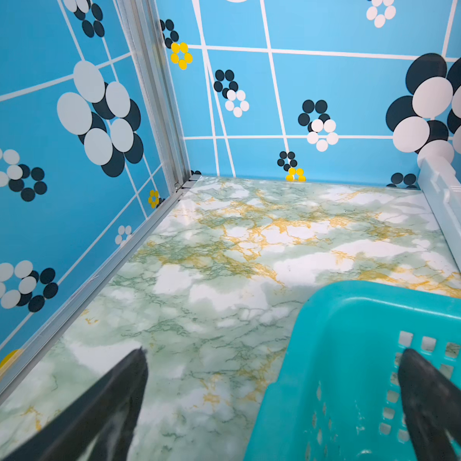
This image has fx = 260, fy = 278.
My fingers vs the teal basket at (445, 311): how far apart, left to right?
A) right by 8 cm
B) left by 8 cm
A

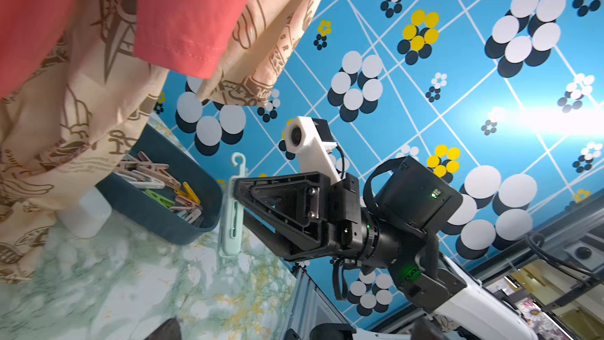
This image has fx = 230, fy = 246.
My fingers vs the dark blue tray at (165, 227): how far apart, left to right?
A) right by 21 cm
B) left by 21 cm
B

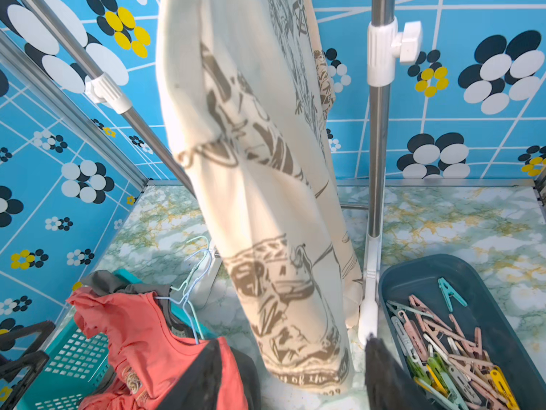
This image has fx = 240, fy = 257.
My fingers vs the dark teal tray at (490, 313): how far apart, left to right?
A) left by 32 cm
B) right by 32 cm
B

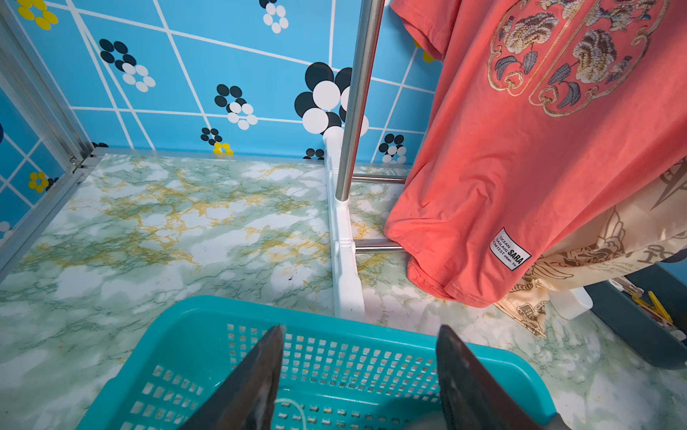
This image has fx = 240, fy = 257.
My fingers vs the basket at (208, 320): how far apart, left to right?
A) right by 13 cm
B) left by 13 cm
B

